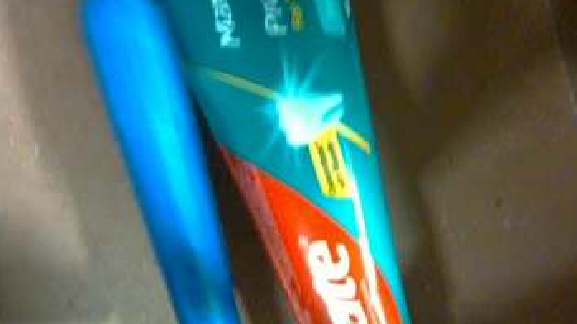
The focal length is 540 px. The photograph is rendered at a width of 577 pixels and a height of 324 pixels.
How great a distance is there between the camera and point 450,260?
121mm

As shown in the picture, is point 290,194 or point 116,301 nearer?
point 290,194

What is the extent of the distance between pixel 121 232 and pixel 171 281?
16 mm

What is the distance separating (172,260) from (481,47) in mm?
69

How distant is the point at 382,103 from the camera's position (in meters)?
0.102

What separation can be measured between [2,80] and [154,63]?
27 millimetres

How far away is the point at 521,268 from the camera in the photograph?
0.127 meters

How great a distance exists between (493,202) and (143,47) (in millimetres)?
81

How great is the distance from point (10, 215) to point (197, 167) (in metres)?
0.037

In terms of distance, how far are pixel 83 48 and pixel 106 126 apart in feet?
0.044

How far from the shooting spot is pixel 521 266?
127 mm

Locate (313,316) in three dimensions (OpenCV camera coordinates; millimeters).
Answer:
(4, 27, 92)

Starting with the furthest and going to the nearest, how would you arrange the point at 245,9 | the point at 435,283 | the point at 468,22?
the point at 435,283 > the point at 468,22 > the point at 245,9

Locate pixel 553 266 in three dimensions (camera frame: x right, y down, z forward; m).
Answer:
(0.063, 0.025, 0.129)

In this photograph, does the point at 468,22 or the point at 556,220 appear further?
the point at 556,220

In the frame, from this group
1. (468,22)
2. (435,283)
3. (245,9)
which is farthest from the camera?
(435,283)

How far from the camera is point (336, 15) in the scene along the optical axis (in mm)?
75

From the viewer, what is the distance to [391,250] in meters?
0.091

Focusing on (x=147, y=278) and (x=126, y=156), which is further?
(x=147, y=278)

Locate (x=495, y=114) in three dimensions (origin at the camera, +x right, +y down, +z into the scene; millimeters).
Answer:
(41, -9, 109)

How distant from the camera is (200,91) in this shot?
8.0 cm

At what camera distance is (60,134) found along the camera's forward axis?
9.0 centimetres

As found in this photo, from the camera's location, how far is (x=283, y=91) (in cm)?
7.7
